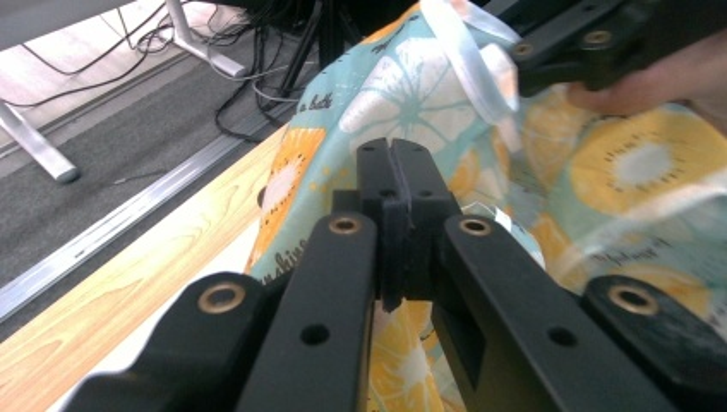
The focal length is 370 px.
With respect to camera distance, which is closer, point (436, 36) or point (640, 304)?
point (640, 304)

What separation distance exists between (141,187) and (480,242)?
55.45 inches

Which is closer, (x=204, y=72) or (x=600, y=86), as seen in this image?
(x=600, y=86)

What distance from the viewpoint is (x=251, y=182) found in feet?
1.61

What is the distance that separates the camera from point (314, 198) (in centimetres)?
13.0

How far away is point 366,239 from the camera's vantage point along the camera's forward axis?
0.08 meters

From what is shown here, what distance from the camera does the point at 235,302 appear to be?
63 mm

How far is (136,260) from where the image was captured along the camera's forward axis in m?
0.42

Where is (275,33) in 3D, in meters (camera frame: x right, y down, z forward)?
(-0.440, -0.859, 1.846)

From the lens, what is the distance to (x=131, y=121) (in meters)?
1.44

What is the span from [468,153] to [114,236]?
128.5 centimetres

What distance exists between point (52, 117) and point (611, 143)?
1825mm

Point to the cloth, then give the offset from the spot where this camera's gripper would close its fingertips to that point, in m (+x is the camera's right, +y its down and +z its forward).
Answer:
(618, 172), offset (0.095, -0.008, 0.037)

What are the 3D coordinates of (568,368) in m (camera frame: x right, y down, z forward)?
(0.027, 0.022, 0.049)

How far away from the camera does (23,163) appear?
4.182ft

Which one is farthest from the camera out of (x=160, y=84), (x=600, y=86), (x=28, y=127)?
(x=160, y=84)

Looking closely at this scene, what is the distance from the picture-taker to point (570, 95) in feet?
0.48

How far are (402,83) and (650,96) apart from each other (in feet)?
0.30
